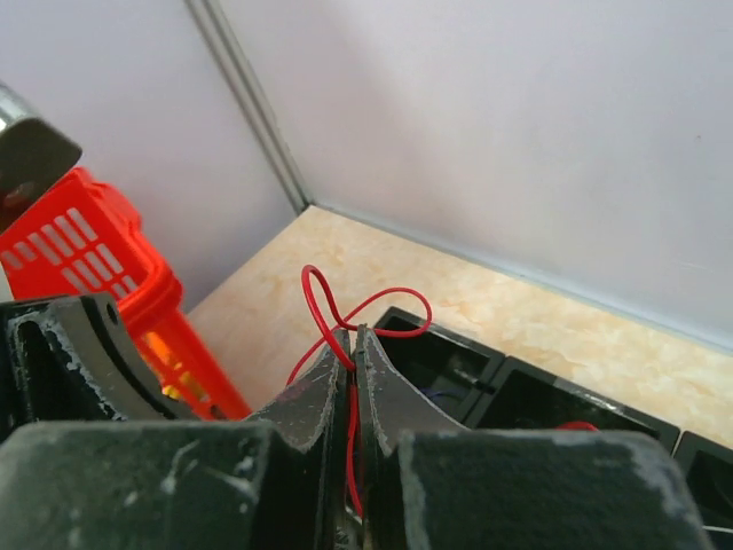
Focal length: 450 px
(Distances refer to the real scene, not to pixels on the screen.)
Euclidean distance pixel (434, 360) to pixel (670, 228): 227 mm.
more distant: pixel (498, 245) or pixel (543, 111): Pixel (498, 245).
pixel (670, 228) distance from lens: 358 mm.
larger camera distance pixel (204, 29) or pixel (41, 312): Pixel (204, 29).
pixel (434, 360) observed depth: 429 mm.
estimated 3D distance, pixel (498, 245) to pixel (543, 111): 182 mm.
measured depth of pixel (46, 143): 128 mm.
